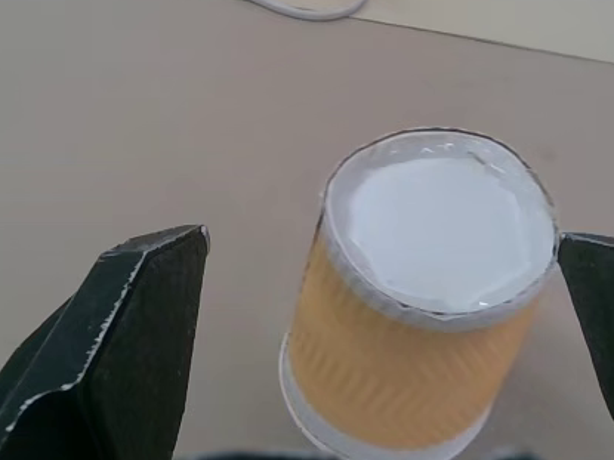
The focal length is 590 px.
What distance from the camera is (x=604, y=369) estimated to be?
0.09 metres

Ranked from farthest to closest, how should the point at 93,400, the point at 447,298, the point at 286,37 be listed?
1. the point at 286,37
2. the point at 447,298
3. the point at 93,400

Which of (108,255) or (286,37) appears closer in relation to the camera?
(108,255)

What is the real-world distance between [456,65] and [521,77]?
0.116 ft

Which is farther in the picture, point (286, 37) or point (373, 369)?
point (286, 37)

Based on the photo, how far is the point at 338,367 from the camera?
14.5 centimetres

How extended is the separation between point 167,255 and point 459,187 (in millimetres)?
83

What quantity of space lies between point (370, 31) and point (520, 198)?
205 millimetres

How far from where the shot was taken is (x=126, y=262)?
7.3 cm

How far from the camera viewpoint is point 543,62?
0.31 m

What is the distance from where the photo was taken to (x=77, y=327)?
0.210 ft

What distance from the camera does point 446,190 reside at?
139 mm

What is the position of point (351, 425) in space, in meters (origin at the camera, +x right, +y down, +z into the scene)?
(0.012, 0.051, 0.155)

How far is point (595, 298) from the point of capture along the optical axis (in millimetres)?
88

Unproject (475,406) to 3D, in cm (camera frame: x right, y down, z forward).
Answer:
(4.4, 4.6, 15.1)

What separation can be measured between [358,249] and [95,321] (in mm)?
71

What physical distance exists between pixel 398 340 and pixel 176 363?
5.9 centimetres

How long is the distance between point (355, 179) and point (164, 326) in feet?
0.23

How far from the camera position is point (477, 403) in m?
0.15

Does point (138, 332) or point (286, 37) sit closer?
point (138, 332)

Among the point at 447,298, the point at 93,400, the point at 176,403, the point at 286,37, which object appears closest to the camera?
the point at 93,400

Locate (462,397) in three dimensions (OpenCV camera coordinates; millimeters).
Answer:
(39, 41, 144)

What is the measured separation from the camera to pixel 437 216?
0.13 meters
